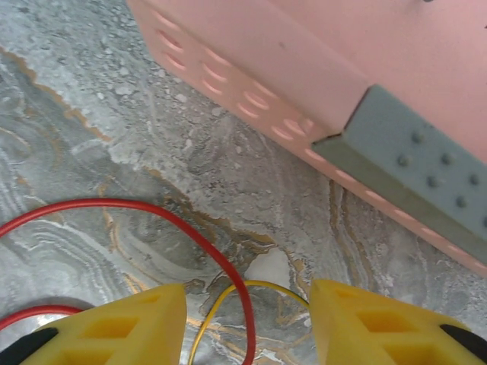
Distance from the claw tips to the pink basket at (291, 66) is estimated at 0.07 m.
